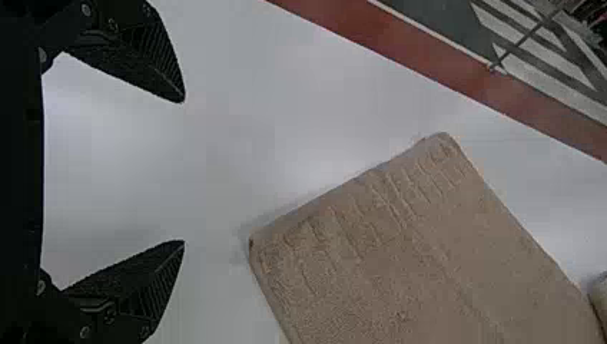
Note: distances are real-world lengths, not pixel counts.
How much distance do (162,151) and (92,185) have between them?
0.177 feet

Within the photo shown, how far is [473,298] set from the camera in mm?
297

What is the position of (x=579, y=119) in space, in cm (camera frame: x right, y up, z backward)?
(310.2, 57.4, -345.5)

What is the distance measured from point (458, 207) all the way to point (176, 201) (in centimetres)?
30.6

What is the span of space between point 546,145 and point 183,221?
62.0 centimetres

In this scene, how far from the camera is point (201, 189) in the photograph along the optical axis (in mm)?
244

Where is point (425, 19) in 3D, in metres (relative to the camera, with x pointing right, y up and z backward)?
(1.214, 1.502, -3.055)

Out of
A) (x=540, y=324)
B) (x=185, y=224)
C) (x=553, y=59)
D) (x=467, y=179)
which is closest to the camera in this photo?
(x=185, y=224)

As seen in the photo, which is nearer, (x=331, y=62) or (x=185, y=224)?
(x=185, y=224)

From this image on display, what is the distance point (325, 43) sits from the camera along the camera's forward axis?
42.2cm

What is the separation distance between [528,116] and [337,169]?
3293mm

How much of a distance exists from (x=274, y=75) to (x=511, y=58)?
4276 mm

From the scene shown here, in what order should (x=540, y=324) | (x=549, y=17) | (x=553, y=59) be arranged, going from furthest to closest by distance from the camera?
(x=553, y=59), (x=549, y=17), (x=540, y=324)

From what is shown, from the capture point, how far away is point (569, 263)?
0.40m

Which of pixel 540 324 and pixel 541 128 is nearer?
pixel 540 324

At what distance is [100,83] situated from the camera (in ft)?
0.83

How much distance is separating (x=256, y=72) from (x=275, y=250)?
0.20m

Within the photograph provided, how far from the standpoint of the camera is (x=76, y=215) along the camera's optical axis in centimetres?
20.2

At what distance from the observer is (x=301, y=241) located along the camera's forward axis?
25.4 cm

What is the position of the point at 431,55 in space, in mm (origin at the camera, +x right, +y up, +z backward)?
(1095, 988, -2637)

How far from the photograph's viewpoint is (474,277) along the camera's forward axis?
31.3 centimetres

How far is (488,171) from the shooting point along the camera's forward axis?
0.43 metres
